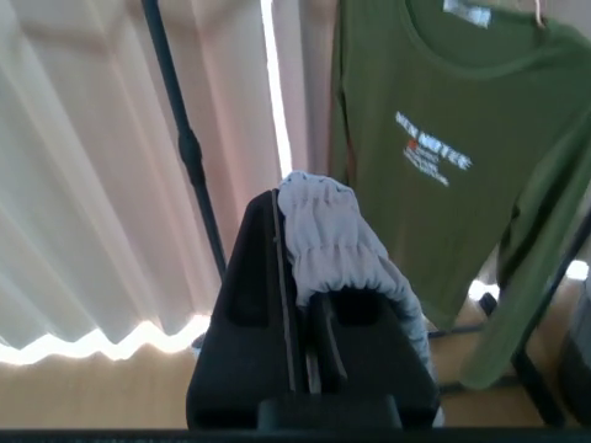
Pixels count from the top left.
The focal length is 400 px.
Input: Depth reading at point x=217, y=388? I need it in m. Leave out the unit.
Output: 0.073
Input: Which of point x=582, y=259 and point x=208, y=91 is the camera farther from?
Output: point x=582, y=259
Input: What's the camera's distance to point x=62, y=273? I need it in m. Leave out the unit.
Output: 1.065
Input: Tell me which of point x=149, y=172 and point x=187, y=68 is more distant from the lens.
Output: point x=149, y=172
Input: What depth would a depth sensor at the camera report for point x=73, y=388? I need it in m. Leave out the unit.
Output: 1.289
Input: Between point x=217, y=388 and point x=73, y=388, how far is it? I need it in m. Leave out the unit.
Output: 1.524
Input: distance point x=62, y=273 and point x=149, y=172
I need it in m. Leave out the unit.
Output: 0.439
